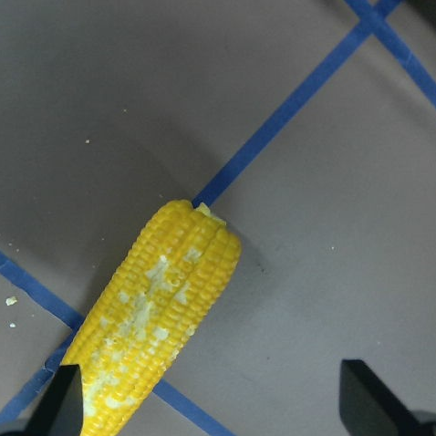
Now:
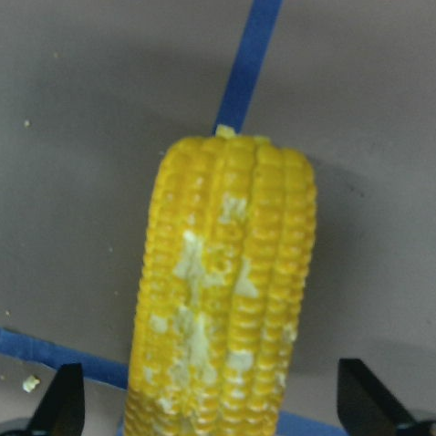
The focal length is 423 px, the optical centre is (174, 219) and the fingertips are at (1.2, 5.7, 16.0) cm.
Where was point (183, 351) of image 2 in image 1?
[132, 317]
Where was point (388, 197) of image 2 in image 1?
[276, 278]
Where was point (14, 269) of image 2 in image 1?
[35, 224]
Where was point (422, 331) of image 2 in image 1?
[262, 362]
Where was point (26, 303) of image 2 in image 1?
[33, 249]
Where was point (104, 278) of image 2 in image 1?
[90, 254]
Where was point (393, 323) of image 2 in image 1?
[248, 351]
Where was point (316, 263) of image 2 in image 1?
[221, 299]
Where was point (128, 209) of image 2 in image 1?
[124, 218]
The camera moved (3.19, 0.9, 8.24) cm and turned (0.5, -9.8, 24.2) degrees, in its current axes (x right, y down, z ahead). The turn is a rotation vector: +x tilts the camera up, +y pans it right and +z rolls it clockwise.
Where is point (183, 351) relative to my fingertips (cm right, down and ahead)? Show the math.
In image 1: (132, 317)
Lens distortion: small
With the camera's turn undone = (132, 317) rotated by (-0.5, 9.8, -24.2) degrees = (247, 315)
Shift in x = 247 - 183 = 64 px
Pixels from centre = 247 - 174 = 73 px
Depth = (focal length * move right - pixels from centre * move ahead) / shift = (423 * 3.19 - 73 * 8.24) / 64 = (1349.37 - 601.52) / 64 = 747.85 / 64 = 11.7 cm
Right of the camera = (x - centre x) * depth / focal length = (183 - 174) * 11.7 / 423 = 0.2 cm
Down from the camera = (y - centre y) * depth / focal length = (351 - 219) * 11.7 / 423 = 3.7 cm
From the fingertips = (right, down, depth) - fingertips = (0.2, 3.7, 11.7) - (1.2, 5.7, 16.0) = (-1.0, -2.0, -4.3) cm
Between the fingers? no
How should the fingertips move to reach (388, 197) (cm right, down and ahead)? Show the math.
In image 1: (276, 278)
Lens distortion: small
With the camera's turn undone = (276, 278) rotated by (-0.5, 9.8, -24.2) degrees = (372, 220)
Shift in y = 220 - 197 = 23 px
Pixels from centre = 220 - 219 = 1 px
Depth = (focal length * move down - pixels from centre * move ahead) / shift = (423 * 0.9 - 1 * 8.24) / 23 = (380.7 - 8.24) / 23 = 372.46 / 23 = 16.2 cm
Right of the camera = (x - centre x) * depth / focal length = (388 - 174) * 16.2 / 423 = 8.2 cm
Down from the camera = (y - centre y) * depth / focal length = (197 - 219) * 16.2 / 423 = -0.8 cm
From the fingertips = (right, down, depth) - fingertips = (8.2, -0.8, 16.2) - (1.2, 5.7, 16.0) = (7.0, -6.5, 0.2) cm
Between the fingers? no
